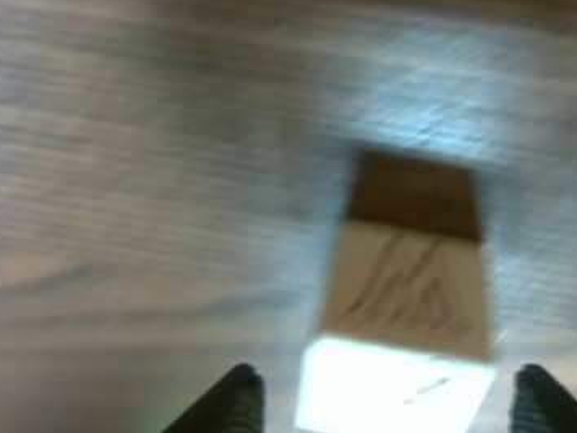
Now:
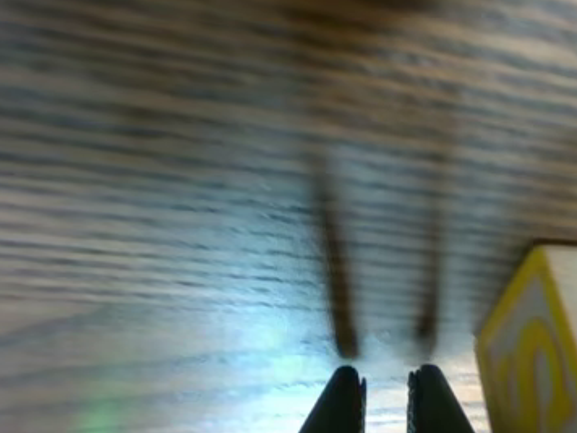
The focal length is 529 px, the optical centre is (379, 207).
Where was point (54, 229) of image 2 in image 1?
[51, 203]
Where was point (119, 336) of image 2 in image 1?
[101, 289]
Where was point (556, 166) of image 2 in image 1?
[316, 161]
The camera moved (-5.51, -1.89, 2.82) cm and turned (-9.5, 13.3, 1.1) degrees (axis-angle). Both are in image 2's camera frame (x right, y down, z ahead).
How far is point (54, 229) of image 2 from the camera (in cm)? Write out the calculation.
In image 1: (51, 203)
Lens distortion: small
Without the rotation = (51, 203) rotated by (9.5, -13.3, -1.1) degrees = (-161, 113)
Parallax in x = -161 − 54 = -215 px
Pixels from centre = -161 − 379 = -540 px
Depth = (focal length × move right − pixels from centre × move ahead) ÷ parallax = (529 × (-5.51) − (-540) × 2.82) ÷ (-215) = (-2914.79 − (-1522.8)) ÷ (-215) = -1391.99 ÷ (-215) = 6.5 cm
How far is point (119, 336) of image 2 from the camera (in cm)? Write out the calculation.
In image 1: (101, 289)
Lens distortion: small
Without the rotation = (101, 289) rotated by (9.5, -13.3, -1.1) degrees = (-74, 214)
Parallax in x = -74 − 119 = -193 px
Pixels from centre = -74 − 379 = -453 px
Depth = (focal length × move right − pixels from centre × move ahead) ÷ parallax = (529 × (-5.51) − (-453) × 2.82) ÷ (-193) = (-2914.79 − (-1277.46)) ÷ (-193) = -1637.33 ÷ (-193) = 8.5 cm
